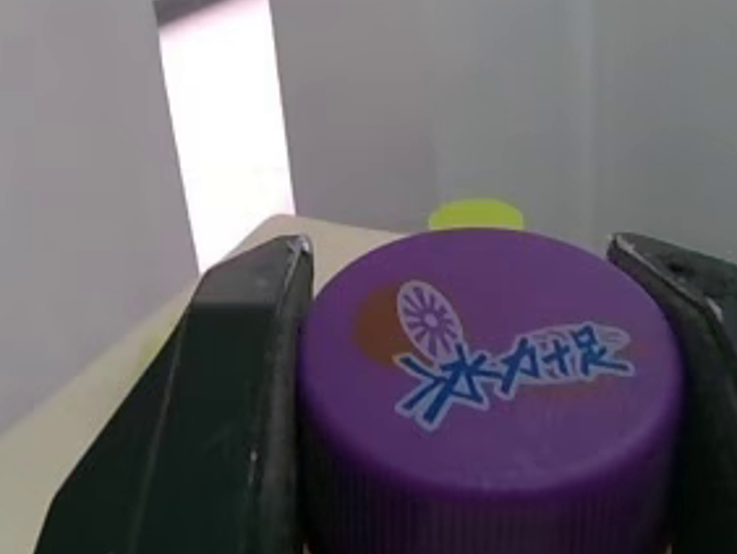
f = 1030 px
Q1. How far apart are the spot at pixel (628,427) and the spot at pixel (275,341) in real space, point to point in mm? Reply in plain English.
A1. In the real scene, the spot at pixel (628,427) and the spot at pixel (275,341) are separated by 26 mm, point to point.

Q2. please estimate depth for the spot at pixel (706,325)
Measure in mm. Reply in plain English.
A2. The spot at pixel (706,325) has a depth from the camera of 78 mm.

Q3. What distance separates the spot at pixel (628,427) from the camera in mm? Reply in plain English.
A3. The distance between the lens and the spot at pixel (628,427) is 72 mm.

Q4. What's the depth to the spot at pixel (254,448) in mm? Reply in plain English.
A4. Looking through the camera, the spot at pixel (254,448) is about 66 mm away.

Q5. Tell me the distance from the viewpoint to the spot at pixel (226,408). Measure in mm. Reply in plain English.
A5. The estimated depth of the spot at pixel (226,408) from the camera is 69 mm.

Q6. At what distance from the camera does the spot at pixel (184,422) appear in mm? Reply in plain English.
A6. Along the camera's viewing axis, the spot at pixel (184,422) is 68 mm out.

Q7. Range to the spot at pixel (275,341) in mm? Reply in plain English.
A7. The distance between the lens and the spot at pixel (275,341) is 76 mm.

